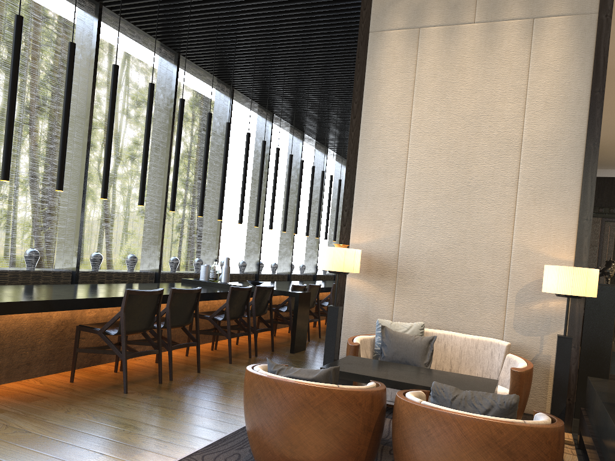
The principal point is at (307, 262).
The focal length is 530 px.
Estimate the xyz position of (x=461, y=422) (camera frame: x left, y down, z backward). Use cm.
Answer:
(-66, 69, -227)

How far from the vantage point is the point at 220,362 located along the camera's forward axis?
5707 mm

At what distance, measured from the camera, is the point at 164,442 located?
3.25 meters

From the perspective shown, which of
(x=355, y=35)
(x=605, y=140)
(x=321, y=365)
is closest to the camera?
(x=321, y=365)

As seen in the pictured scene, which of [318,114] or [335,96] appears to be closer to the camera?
[335,96]

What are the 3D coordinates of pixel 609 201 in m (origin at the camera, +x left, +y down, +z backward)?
(-8.33, -1.67, -14.67)

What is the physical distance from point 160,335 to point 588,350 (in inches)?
148

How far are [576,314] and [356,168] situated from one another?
2.28 m

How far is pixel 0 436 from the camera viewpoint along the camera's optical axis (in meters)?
3.12

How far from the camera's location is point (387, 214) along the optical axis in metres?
4.91

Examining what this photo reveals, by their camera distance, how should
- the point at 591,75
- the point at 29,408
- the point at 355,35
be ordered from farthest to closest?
the point at 355,35
the point at 591,75
the point at 29,408

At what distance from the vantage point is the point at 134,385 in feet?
14.7

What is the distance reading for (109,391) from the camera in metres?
4.24

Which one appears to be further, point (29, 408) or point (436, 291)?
point (436, 291)

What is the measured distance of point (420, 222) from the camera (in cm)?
479

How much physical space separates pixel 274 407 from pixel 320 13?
15.9 ft

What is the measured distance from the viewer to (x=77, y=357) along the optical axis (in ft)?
15.8

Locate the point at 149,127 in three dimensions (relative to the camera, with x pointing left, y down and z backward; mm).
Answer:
(1619, -1381, -5459)

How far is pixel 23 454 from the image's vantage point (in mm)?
2888

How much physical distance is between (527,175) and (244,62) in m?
4.82

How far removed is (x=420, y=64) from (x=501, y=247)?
71.2 inches

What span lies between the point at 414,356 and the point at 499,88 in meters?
2.39

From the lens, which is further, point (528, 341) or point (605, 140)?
point (605, 140)
